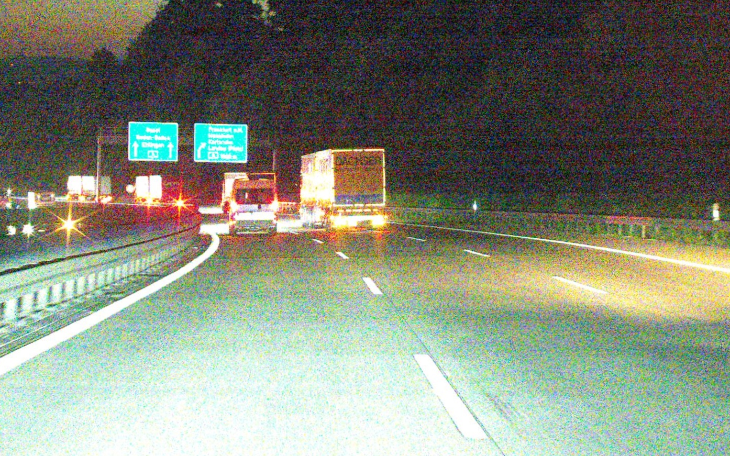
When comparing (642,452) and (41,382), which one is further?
(41,382)

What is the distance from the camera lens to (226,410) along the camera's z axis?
13333 millimetres

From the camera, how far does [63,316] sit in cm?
2362

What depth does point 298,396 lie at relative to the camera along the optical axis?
14237 millimetres

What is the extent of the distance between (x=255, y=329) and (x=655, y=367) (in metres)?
6.12

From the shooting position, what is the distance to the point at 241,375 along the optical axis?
52.2ft

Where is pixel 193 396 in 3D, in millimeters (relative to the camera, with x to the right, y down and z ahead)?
(-1359, 1325, 14195)

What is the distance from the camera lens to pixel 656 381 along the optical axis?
15745mm

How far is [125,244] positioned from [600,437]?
19.0 m

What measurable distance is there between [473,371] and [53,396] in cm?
423

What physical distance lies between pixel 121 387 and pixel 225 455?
3.93 m

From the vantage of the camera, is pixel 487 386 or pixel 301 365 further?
pixel 301 365

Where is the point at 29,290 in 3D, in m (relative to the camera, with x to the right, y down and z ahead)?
(-3.88, 0.72, 20.62)

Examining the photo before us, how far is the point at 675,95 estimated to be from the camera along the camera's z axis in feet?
260

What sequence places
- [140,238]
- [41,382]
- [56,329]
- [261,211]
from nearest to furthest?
[41,382]
[56,329]
[140,238]
[261,211]

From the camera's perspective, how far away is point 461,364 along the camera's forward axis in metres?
17.3

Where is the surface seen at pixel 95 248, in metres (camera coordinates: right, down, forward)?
(-3.94, 0.31, 26.12)

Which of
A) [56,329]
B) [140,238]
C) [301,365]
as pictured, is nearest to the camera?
[301,365]

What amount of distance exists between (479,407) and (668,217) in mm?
50387

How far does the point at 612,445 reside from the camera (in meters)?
11.6

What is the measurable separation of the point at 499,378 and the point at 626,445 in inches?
169

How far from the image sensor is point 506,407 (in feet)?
44.7

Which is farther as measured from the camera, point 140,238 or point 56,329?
point 140,238
